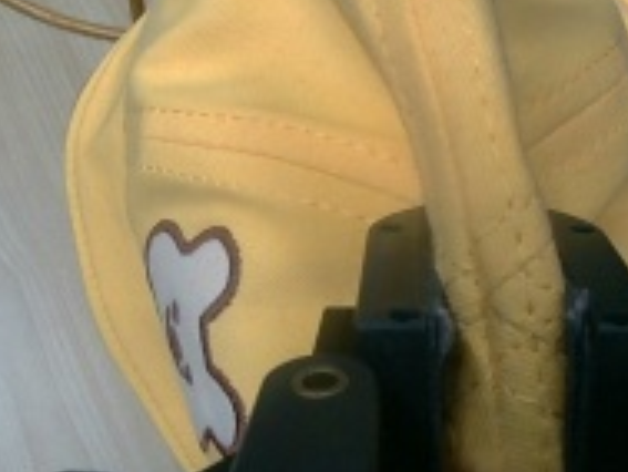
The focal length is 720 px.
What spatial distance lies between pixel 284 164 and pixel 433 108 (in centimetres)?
5.1

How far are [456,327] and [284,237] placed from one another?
5.1cm

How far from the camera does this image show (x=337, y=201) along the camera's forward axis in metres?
0.129

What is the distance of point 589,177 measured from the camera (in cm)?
14.9

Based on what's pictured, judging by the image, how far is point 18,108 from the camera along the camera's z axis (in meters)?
0.430

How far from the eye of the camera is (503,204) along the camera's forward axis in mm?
84

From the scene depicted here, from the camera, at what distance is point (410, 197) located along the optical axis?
12.5cm

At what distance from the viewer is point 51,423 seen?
1.188 ft

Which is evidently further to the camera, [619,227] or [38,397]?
[38,397]

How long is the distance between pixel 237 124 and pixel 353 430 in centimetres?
8.2

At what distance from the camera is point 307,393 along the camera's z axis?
72 mm

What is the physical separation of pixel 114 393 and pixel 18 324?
0.061m

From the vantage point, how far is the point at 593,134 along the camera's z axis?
0.150 metres

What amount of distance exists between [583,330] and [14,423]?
0.340 meters

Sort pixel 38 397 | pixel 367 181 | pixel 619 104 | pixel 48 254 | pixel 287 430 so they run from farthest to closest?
pixel 48 254 → pixel 38 397 → pixel 619 104 → pixel 367 181 → pixel 287 430

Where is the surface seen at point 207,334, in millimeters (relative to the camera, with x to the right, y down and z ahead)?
(-20, 19, 140)

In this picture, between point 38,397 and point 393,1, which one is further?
point 38,397

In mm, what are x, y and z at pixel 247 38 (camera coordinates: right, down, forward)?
(-12, -36, 134)

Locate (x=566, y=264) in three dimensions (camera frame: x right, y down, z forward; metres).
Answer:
(0.032, 0.004, 0.087)

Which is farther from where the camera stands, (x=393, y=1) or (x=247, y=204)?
(x=247, y=204)

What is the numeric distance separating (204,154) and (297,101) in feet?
0.070

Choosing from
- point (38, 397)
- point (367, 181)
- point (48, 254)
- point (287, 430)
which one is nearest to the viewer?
point (287, 430)

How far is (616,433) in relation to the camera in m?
0.076
